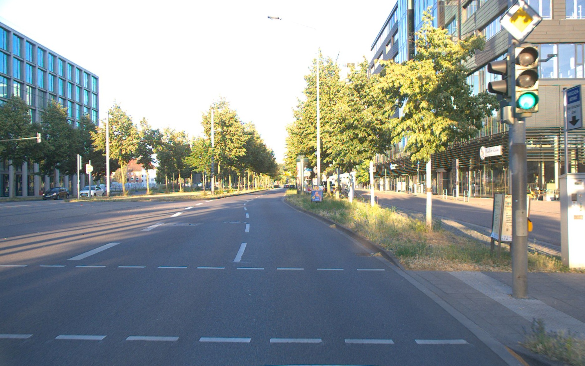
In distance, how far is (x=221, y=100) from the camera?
59.7m

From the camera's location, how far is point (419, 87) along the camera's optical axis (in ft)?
37.8

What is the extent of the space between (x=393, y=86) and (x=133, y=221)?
37.8 ft

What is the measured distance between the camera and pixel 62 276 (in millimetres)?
8189

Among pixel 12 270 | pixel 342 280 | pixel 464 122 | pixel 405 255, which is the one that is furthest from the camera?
pixel 464 122

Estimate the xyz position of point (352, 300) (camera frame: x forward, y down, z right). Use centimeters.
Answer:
(659, 146, 79)

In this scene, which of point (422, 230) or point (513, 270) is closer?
point (513, 270)

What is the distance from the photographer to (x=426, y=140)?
37.1ft

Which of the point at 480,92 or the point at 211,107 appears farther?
the point at 211,107

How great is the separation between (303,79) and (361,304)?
33.1m

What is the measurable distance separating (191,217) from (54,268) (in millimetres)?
12453

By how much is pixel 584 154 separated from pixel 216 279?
119ft

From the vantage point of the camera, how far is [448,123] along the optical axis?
35.2 feet

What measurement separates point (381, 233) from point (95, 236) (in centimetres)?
776

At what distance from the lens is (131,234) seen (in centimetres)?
1455

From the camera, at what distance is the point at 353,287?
24.3 feet

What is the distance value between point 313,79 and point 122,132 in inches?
1139

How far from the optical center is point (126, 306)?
6.22 m

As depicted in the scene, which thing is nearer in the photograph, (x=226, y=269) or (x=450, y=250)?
(x=226, y=269)

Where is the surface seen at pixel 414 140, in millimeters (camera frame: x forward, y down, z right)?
(11179, -896, 2732)

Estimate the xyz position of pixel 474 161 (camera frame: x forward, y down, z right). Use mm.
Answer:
(45526, -1830, 16528)

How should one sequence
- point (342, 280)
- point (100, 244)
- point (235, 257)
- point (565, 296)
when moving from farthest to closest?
point (100, 244) → point (235, 257) → point (342, 280) → point (565, 296)

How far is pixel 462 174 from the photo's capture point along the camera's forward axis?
49.3 m
